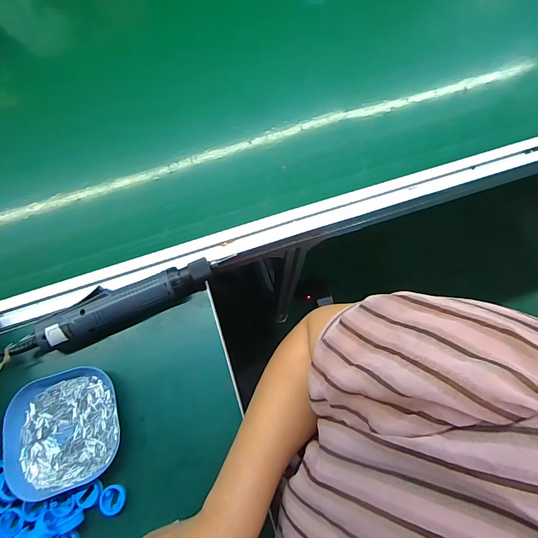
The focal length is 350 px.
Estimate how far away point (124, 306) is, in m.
0.439
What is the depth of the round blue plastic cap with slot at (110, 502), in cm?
38.9
